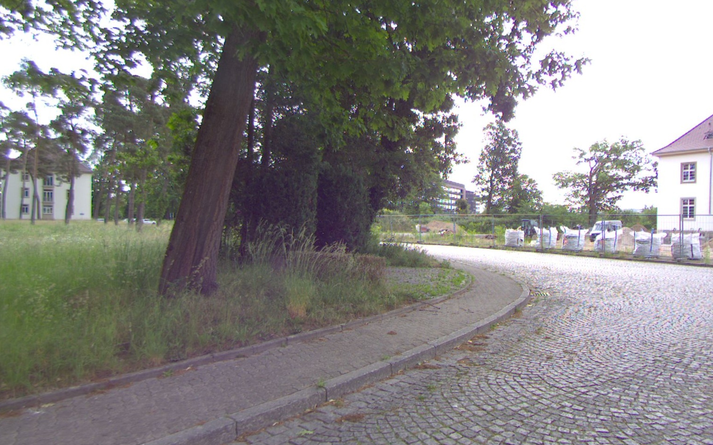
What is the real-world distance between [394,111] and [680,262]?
1593cm

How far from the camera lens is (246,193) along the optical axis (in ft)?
36.1

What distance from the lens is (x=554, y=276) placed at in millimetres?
13005

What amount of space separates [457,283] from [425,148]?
42.8ft

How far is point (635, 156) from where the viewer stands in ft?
240

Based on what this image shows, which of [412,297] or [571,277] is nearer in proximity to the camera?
[412,297]

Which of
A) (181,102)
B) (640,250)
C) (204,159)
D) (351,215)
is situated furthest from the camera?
(640,250)

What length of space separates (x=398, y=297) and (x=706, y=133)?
55.3 metres

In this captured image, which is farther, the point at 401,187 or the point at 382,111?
the point at 401,187

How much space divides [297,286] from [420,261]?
29.6 ft

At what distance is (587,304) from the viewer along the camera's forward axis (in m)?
8.48

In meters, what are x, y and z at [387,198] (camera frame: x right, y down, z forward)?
(1.51, -1.13, 22.48)

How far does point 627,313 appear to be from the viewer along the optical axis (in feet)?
24.8

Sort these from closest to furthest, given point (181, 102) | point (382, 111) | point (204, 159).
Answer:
point (382, 111) → point (204, 159) → point (181, 102)

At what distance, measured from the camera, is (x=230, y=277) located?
302 inches

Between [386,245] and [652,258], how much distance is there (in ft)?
35.2

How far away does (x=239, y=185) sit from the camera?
11043mm

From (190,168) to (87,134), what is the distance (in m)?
67.6

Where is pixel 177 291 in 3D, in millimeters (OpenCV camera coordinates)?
(-2186, 813, 5696)

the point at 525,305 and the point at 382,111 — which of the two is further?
the point at 525,305

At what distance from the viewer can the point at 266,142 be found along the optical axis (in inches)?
485

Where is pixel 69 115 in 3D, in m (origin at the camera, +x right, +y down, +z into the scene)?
(-38.46, -13.79, 62.91)

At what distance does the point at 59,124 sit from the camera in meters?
62.8
